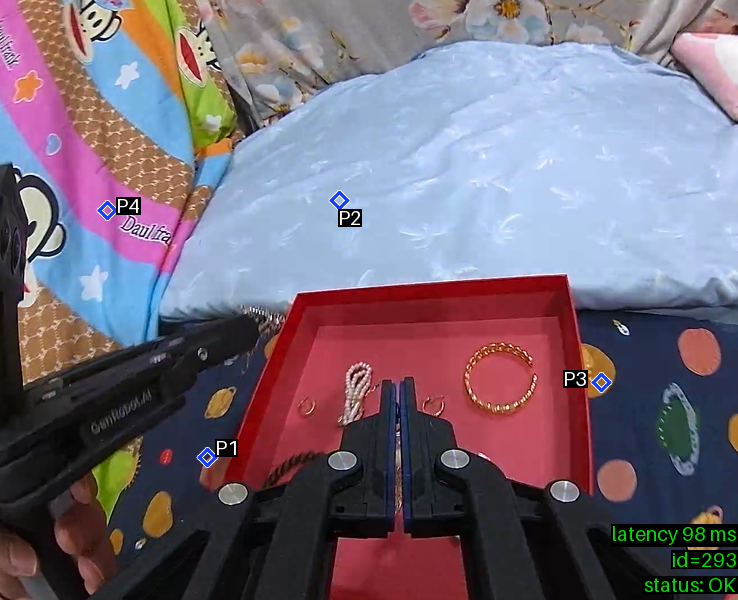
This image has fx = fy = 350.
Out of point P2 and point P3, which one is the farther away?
point P2
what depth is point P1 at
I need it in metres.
0.296 m
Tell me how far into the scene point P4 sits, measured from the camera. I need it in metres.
0.481 m
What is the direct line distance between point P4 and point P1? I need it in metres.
0.474 m
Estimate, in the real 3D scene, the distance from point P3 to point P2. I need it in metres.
0.371 m
